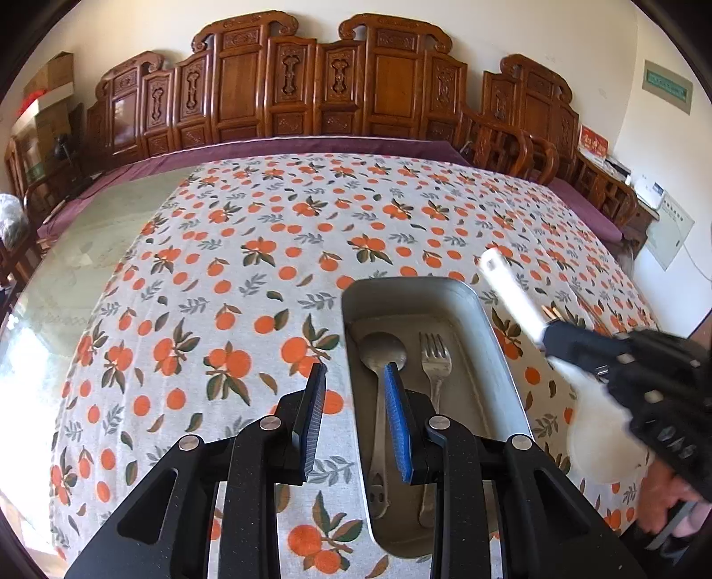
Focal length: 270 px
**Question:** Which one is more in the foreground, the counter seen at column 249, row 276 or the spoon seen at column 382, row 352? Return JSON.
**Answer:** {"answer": "spoon"}

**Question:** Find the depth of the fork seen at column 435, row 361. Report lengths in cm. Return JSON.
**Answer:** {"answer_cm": 22.1}

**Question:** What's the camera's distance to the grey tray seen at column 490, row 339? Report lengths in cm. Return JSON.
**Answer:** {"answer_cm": 20.5}

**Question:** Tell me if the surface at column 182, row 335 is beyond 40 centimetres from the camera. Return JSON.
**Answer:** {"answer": false}

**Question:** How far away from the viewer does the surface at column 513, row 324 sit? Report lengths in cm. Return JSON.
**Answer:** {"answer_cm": 27.9}

